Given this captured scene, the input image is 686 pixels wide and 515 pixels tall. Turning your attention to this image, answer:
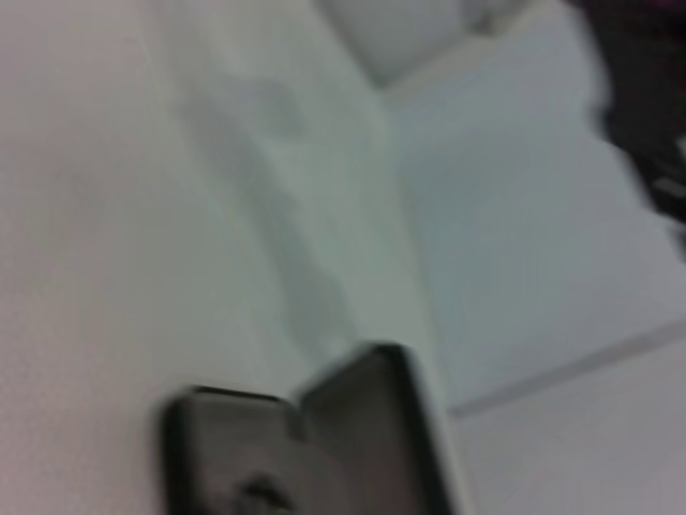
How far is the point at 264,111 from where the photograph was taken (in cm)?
36.9

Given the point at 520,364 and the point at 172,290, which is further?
the point at 520,364

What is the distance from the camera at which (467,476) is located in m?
0.436

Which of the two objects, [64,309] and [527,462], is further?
[527,462]

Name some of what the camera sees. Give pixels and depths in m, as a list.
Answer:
- open case (322, 451): 0.248 m

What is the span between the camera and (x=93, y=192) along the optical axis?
216 mm

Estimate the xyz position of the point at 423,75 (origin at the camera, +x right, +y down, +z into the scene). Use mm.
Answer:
(75, -187, 665)

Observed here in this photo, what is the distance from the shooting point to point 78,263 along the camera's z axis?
0.199 meters

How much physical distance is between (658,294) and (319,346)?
241 mm

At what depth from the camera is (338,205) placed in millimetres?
421

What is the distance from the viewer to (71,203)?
0.672ft

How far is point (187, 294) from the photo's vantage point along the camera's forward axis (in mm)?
241

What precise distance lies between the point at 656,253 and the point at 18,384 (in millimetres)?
401

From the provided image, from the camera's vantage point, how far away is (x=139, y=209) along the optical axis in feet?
0.766

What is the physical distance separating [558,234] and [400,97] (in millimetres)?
253

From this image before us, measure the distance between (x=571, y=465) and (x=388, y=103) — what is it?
0.402 m

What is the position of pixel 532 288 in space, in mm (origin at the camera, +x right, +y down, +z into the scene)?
(135, 21, 482)
